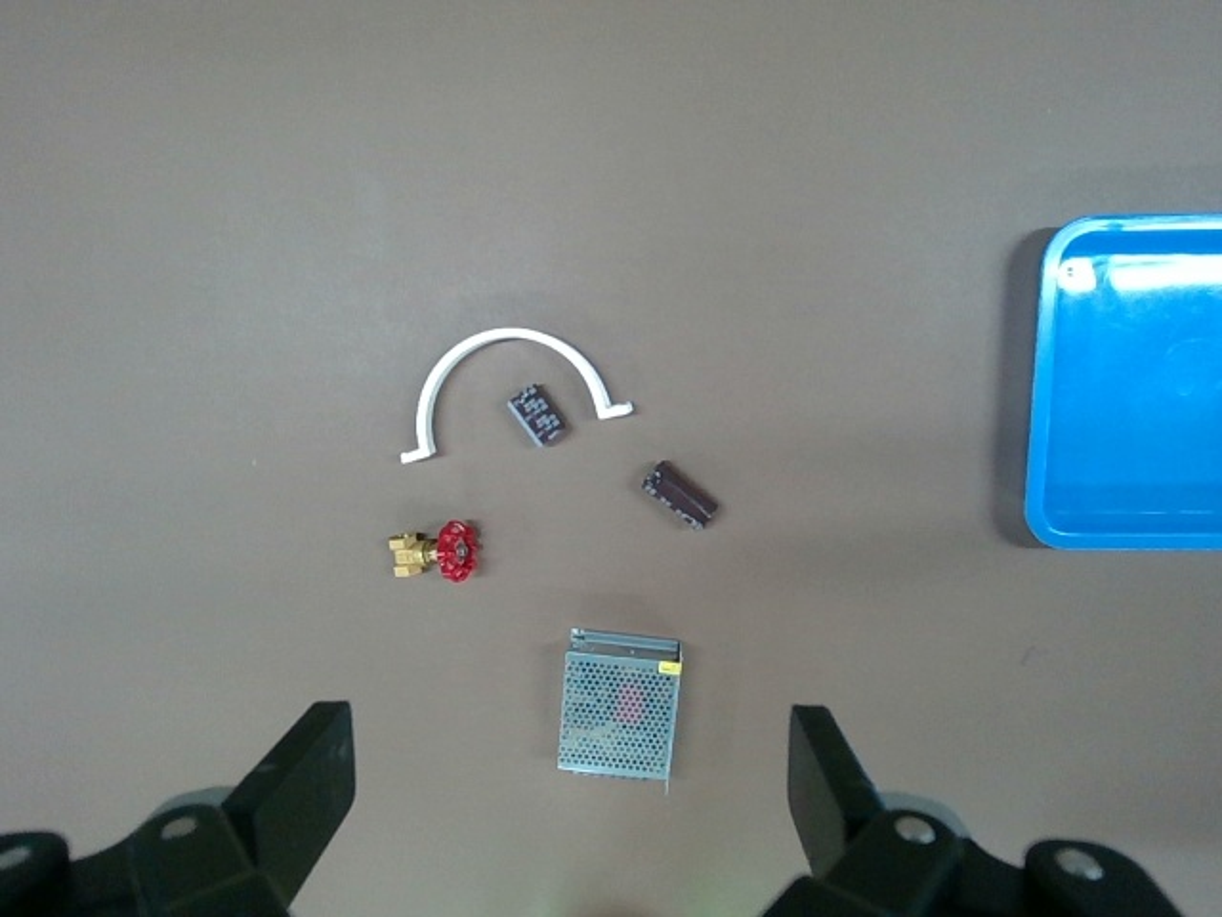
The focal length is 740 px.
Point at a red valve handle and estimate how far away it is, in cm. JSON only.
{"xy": [455, 539], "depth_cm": 62.3}
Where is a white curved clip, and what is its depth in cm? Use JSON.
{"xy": [464, 348], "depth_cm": 61.7}
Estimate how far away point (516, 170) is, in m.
0.611
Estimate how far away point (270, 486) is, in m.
0.661
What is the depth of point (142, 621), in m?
0.685
